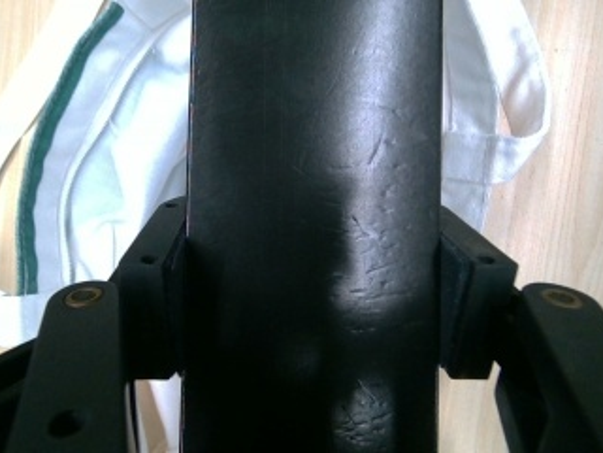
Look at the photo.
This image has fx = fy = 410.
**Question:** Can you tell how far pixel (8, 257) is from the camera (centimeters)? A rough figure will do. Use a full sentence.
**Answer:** Relative to the camera, pixel (8, 257) sits at a depth of 29 cm.

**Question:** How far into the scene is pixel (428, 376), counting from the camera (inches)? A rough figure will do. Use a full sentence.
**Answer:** Pixel (428, 376) has a depth from the camera of 3 in.

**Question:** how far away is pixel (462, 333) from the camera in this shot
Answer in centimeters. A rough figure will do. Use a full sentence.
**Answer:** Measured from the camera, pixel (462, 333) is 8 cm away.

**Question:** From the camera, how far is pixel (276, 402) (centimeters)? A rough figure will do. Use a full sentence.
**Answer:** From the viewpoint of this photo, pixel (276, 402) is 8 cm away.

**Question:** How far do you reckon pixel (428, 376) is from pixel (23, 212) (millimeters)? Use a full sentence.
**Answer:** The Euclidean distance from pixel (428, 376) to pixel (23, 212) measures 196 mm.

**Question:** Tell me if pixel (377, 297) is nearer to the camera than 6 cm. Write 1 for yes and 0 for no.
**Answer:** 0

